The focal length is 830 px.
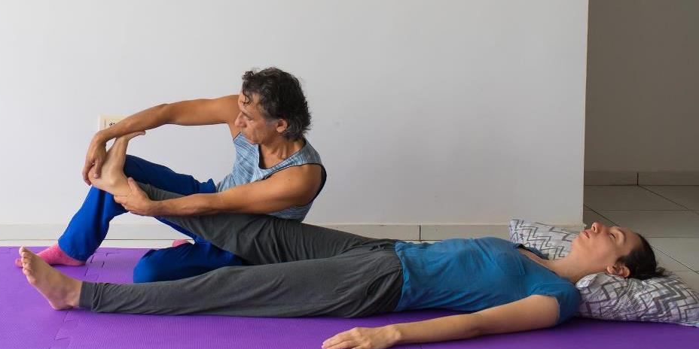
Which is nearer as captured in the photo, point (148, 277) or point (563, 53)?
point (148, 277)

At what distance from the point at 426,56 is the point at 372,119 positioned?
405 mm

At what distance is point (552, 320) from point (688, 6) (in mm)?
3633

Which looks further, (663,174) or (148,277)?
(663,174)

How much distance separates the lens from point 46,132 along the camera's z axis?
389 centimetres

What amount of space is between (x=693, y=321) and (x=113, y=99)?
104 inches

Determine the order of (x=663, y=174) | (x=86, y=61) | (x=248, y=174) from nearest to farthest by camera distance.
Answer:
1. (x=248, y=174)
2. (x=86, y=61)
3. (x=663, y=174)

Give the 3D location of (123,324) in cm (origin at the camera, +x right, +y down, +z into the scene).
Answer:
(-68, 45, 249)

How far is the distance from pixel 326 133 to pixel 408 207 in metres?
0.56

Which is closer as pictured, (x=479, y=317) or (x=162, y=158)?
(x=479, y=317)

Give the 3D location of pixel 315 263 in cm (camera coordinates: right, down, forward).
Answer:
(-10, 28, 259)

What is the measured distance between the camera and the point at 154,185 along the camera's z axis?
2.96 meters

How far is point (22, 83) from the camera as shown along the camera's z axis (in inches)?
151

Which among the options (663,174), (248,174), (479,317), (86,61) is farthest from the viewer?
(663,174)

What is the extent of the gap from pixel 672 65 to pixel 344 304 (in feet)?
12.5

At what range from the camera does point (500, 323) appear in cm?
247

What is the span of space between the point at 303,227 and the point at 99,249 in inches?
37.2

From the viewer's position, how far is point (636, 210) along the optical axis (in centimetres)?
483

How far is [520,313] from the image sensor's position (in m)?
2.49

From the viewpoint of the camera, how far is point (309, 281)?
8.43ft

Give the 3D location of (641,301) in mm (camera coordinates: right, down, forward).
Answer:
(932, 405, 2656)

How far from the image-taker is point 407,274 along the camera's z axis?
8.57 feet

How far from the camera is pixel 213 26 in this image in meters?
3.89
